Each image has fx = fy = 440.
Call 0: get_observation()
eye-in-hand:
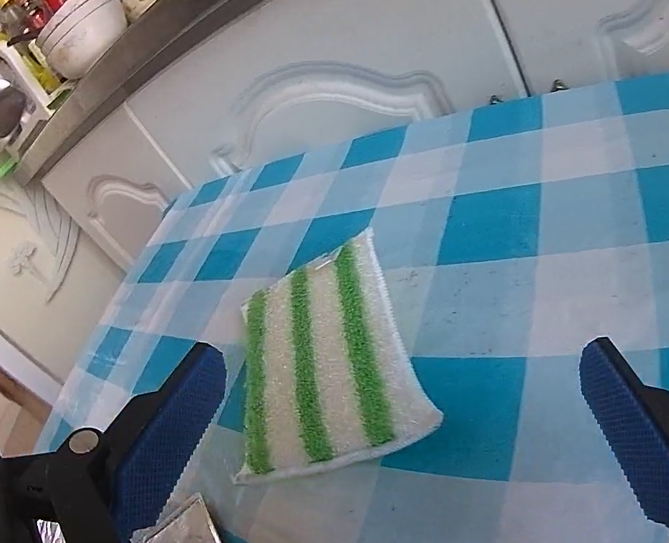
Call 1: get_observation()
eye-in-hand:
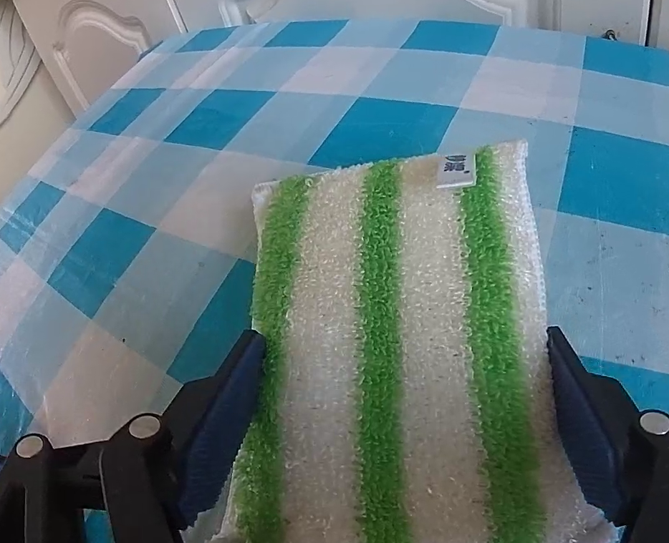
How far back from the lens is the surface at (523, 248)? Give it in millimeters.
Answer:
About 116 millimetres from the camera.
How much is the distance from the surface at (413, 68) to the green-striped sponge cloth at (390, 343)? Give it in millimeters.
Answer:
Around 183 millimetres.
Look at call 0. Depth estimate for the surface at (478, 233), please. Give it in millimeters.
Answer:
237 millimetres from the camera.
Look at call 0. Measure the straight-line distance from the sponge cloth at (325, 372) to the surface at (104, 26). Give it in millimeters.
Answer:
About 525 millimetres.
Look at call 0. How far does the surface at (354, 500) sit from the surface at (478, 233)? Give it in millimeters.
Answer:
That's roughly 155 millimetres.
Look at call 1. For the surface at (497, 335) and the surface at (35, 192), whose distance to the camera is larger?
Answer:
The surface at (35, 192) is farther.
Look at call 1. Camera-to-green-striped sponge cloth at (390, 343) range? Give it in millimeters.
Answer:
Somewhere near 113 millimetres.
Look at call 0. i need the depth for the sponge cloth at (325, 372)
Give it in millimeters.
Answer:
Roughly 201 millimetres from the viewpoint.
